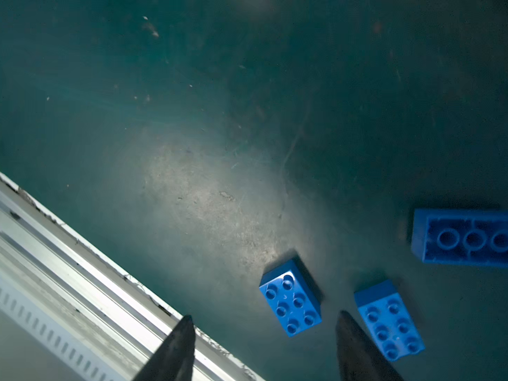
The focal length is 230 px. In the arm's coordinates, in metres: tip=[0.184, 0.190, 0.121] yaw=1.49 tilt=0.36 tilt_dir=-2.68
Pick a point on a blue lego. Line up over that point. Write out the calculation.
Blue lego: pixel (383, 311)
Where the gripper would land: (281, 234)
Offset right in the image: about 0.079 m
Offset up in the image: about -0.047 m
Image right, in the arm's axes = (cos(yaw), sin(yaw)) = (cos(1.49), sin(1.49)) = (0.081, 0.997)
Image up, in the arm's axes = (-sin(yaw), cos(yaw)) = (-0.997, 0.081)
Move = offset right * image right + offset up * image up = 0.079 * (0.081, 0.997) + (-0.047) * (-0.997, 0.081) = (0.053, 0.075) m
New position = tip + move = (0.184, 0.190) + (0.053, 0.075) = (0.237, 0.265) m
Length of the move = sqrt(0.053^2 + 0.075^2) = 0.092 m
Lined up before moving (within 0.02 m)? 0.092 >= 0.02, so no
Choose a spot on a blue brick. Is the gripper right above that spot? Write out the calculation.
Blue brick: pixel (455, 237)
Where the gripper would land: (281, 234)
Offset right in the image: about 0.118 m
Offset up in the image: about 0.012 m
Image right, in the arm's axes = (cos(yaw), sin(yaw)) = (cos(1.49), sin(1.49)) = (0.081, 0.997)
Image up, in the arm's axes = (-sin(yaw), cos(yaw)) = (-0.997, 0.081)
Move = offset right * image right + offset up * image up = 0.118 * (0.081, 0.997) + 0.012 * (-0.997, 0.081) = (-0.002, 0.119) m
New position = tip + move = (0.184, 0.190) + (-0.002, 0.119) = (0.182, 0.309) m
Length of the move = sqrt((-0.002)^2 + 0.119^2) = 0.119 m
Lined up (within 0.02 m)? 0.119 >= 0.02, so no
